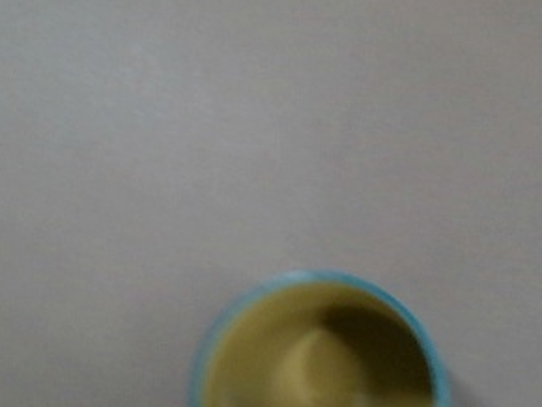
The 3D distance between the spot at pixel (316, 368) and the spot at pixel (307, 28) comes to 7 in.
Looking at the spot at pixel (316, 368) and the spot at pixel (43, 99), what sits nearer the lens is the spot at pixel (316, 368).
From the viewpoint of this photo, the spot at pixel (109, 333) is 14 in away.
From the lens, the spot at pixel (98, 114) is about 15 in away.
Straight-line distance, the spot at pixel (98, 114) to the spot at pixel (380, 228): 6 in.
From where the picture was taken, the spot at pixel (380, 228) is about 13 in away.
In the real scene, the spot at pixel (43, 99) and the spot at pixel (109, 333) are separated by 5 in, point to point.
